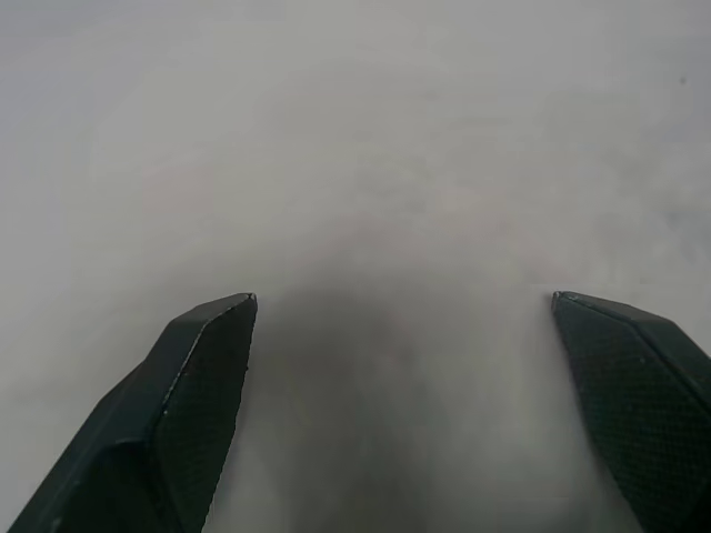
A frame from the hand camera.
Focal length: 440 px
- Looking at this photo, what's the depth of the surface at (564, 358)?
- 95 mm
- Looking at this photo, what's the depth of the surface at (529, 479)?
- 84 mm
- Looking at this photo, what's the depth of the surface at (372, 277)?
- 112 mm
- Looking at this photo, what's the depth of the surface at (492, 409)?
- 92 mm
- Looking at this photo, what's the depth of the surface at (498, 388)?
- 94 mm
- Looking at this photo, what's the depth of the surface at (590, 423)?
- 82 mm
